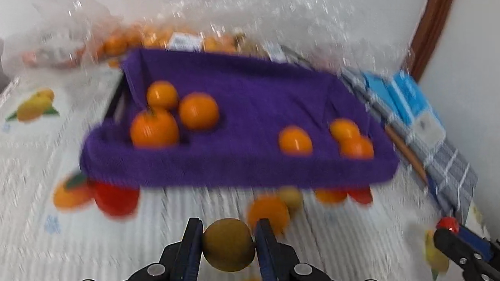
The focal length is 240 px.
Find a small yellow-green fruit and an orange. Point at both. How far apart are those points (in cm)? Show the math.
Small yellow-green fruit: pixel (290, 196), depth ≈ 18.8 cm
Orange: pixel (199, 111), depth ≈ 22.4 cm
Gap in the image plane ≈ 11.2 cm
Depth gap = 22.4 - 18.8 = 3.6 cm
Total distance = sqrt(gap in the image plane^2 + depth gap^2) = sqrt(11.2^2 + 3.6^2) = 11.8 cm
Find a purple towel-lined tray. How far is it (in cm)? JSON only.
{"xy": [261, 97], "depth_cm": 30.8}
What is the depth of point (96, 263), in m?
0.14
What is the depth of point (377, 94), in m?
0.34
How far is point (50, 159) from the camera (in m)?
0.18
